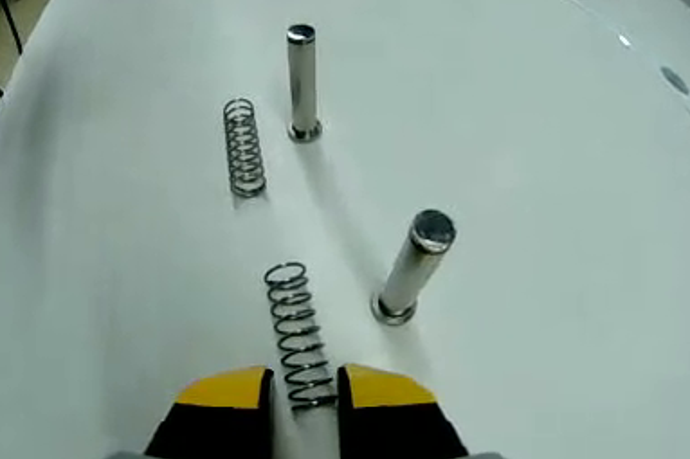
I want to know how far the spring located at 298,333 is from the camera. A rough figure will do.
5in

